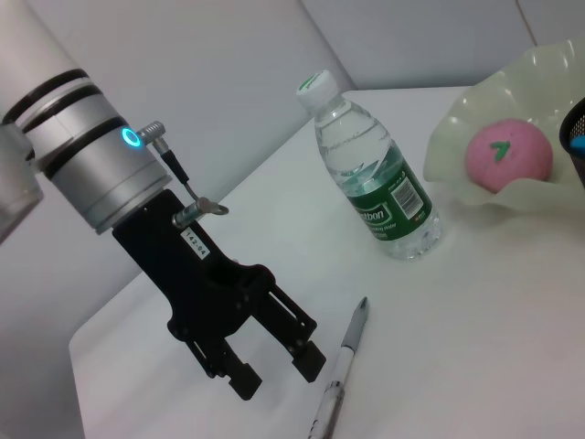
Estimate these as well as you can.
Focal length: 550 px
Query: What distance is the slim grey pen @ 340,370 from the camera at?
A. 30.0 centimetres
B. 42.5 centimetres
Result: B
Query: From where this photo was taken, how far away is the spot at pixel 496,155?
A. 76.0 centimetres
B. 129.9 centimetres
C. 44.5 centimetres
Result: C
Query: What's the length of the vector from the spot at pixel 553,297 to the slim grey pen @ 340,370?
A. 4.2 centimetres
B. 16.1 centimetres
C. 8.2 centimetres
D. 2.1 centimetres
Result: B
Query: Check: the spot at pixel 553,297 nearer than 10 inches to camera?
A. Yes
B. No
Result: B
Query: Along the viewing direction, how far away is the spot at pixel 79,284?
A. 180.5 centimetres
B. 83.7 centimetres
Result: B
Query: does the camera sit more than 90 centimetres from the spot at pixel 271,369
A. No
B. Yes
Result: A
